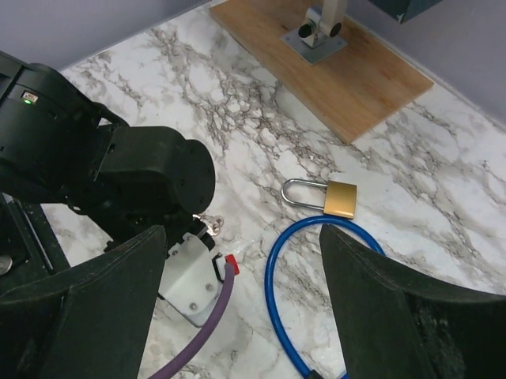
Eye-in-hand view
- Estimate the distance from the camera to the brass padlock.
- 0.473 metres.
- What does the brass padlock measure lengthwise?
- 0.115 metres.
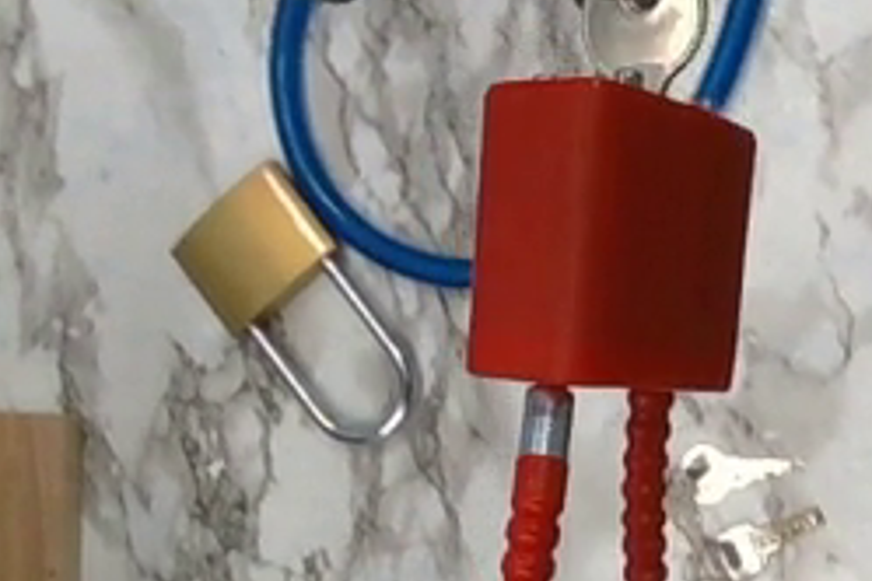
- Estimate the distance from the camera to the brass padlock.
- 0.533 metres.
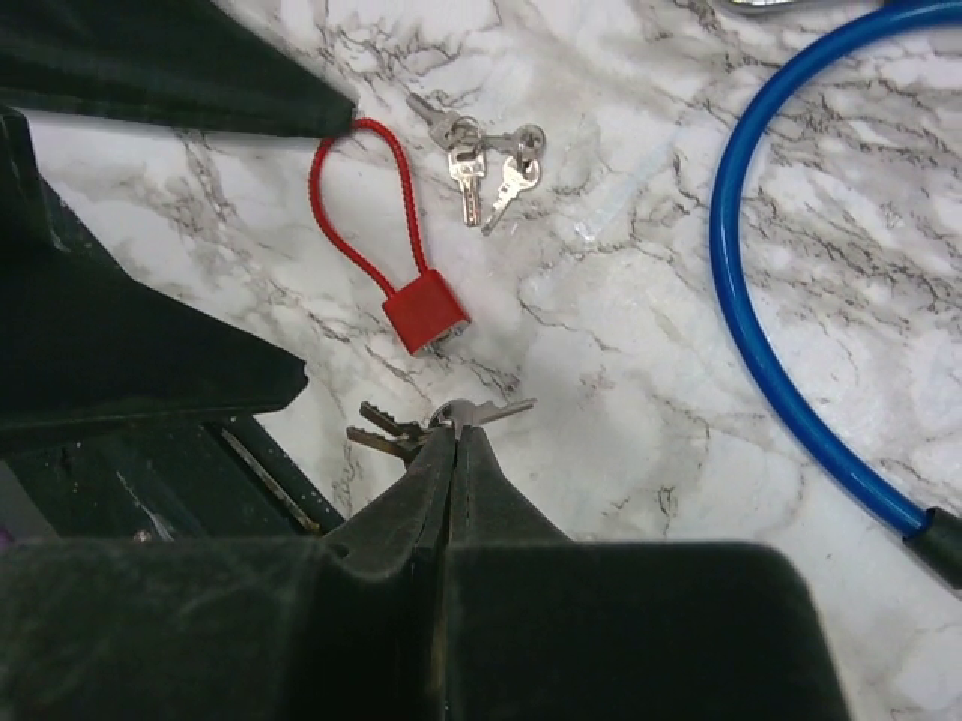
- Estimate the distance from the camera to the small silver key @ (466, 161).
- 0.304 metres.
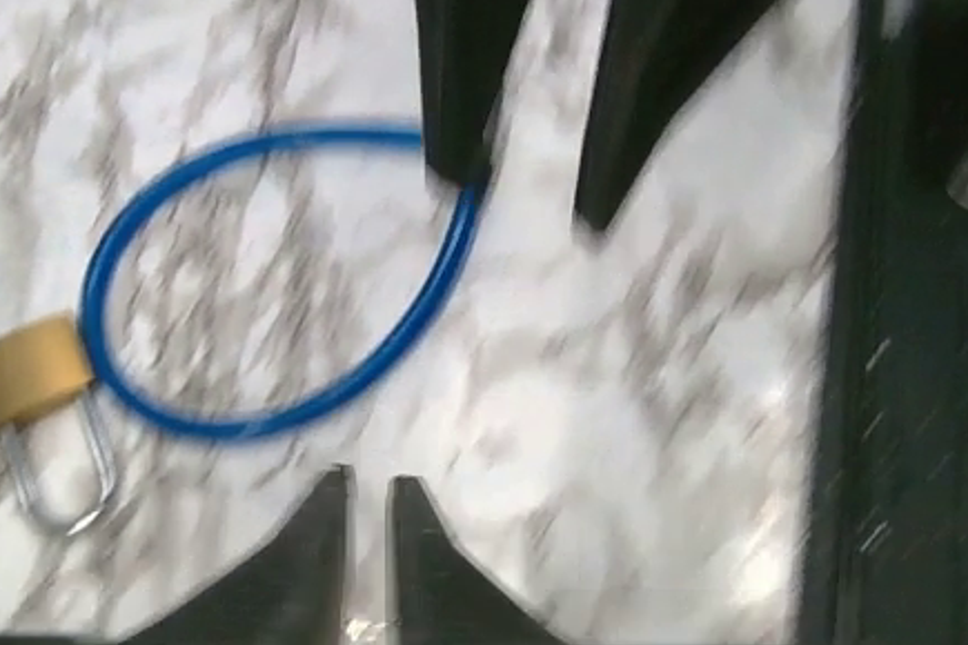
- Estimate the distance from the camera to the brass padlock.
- 0.436 metres.
